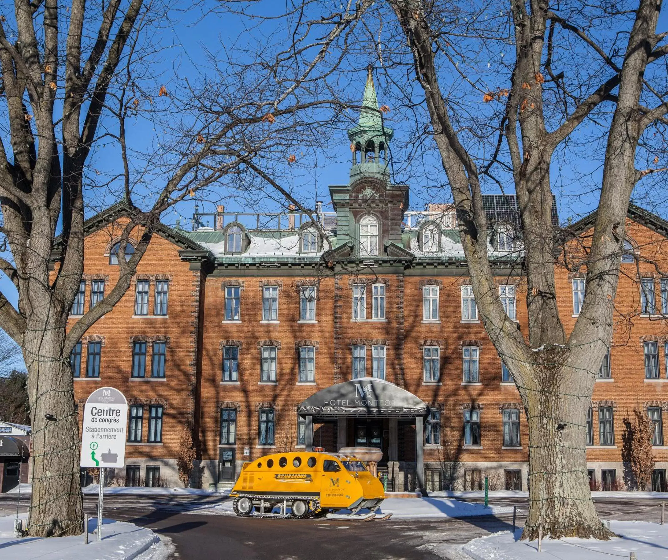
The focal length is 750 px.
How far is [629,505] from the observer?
26.0 m

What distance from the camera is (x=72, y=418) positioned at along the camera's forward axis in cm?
1411

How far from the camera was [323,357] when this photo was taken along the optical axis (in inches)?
1474

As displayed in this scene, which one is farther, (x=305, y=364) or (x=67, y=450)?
(x=305, y=364)

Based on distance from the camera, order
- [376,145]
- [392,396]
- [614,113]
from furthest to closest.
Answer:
[376,145] → [392,396] → [614,113]

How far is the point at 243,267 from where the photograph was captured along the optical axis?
38594mm

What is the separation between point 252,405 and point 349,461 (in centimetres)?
1533

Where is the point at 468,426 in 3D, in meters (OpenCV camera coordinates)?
(6.54, 7.08, 36.50)

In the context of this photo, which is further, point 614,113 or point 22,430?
point 22,430

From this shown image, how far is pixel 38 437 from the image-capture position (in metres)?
13.6

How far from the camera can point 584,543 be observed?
39.7 feet

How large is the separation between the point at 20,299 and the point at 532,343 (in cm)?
950

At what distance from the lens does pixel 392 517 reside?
2222 cm

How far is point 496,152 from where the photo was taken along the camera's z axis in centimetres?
1491

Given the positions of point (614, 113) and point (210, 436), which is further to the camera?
point (210, 436)

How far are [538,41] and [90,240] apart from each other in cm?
2923

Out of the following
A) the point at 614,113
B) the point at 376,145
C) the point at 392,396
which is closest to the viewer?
the point at 614,113

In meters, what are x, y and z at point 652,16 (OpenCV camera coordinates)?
(5.49, -4.55, 13.00)

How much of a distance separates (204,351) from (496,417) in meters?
14.8

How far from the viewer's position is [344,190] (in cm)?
3997

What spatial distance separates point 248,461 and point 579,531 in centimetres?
2335

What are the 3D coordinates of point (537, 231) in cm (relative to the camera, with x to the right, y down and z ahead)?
(366, -87, 1355)

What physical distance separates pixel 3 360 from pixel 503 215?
140 feet
